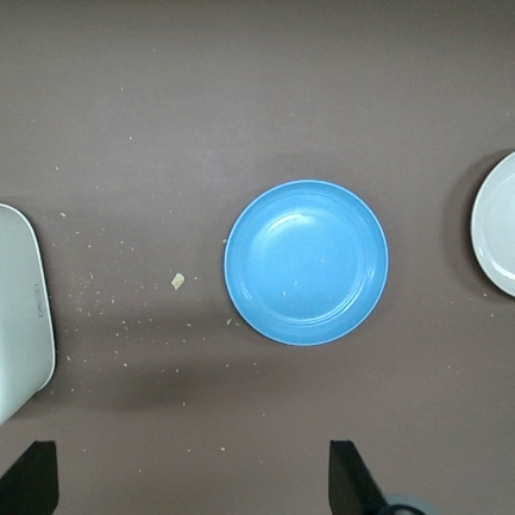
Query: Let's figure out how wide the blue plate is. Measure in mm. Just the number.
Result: 195
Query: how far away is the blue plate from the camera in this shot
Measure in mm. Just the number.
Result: 562
